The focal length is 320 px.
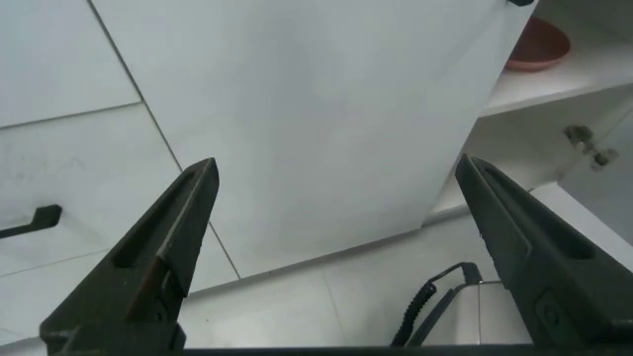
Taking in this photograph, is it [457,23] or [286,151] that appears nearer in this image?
[457,23]

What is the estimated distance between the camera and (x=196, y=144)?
0.346 m

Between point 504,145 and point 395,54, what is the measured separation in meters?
0.648

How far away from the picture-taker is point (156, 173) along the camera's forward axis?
0.364 metres

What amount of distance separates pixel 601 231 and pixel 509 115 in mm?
352

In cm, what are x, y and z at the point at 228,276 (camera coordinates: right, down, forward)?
(-16.6, 17.7, 64.6)

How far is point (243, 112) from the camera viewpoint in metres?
0.328

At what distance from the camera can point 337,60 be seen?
310 millimetres

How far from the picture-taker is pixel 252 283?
2.498ft

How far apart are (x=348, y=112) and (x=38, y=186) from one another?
1.088 feet

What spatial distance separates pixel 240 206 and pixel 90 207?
6.94 inches

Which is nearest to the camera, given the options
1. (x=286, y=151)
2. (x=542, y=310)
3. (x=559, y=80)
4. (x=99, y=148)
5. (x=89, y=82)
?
(x=542, y=310)

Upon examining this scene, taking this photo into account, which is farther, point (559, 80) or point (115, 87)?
point (559, 80)

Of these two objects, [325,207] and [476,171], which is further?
[325,207]

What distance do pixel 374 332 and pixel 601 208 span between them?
0.569 m

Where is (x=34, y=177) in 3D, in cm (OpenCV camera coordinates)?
(-27.5, -0.9, 32.3)

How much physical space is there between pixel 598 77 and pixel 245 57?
580 millimetres

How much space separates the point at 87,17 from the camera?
0.223 metres

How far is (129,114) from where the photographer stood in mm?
294

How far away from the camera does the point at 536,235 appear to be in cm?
9.0

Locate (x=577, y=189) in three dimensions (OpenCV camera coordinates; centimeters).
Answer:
(60.8, 0.6, 75.0)

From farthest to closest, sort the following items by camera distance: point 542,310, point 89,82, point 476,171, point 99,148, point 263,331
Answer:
point 263,331
point 99,148
point 89,82
point 476,171
point 542,310

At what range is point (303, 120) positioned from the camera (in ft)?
1.182
